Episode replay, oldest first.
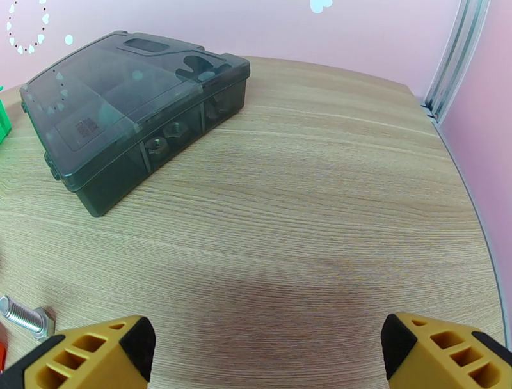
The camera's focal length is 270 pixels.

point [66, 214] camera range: 7 inches
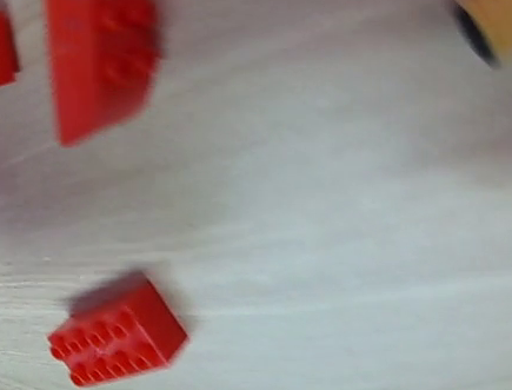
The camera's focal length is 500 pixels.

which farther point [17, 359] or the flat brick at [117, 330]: point [17, 359]
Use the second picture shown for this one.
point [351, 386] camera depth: 7 inches
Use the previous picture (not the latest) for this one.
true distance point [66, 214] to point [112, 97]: 4 inches
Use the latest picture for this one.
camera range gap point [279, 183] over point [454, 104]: 1 inch
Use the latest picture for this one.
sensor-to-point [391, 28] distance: 5 inches
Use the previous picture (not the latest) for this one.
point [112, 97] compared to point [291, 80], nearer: point [112, 97]
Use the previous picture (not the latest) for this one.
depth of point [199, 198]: 8 inches
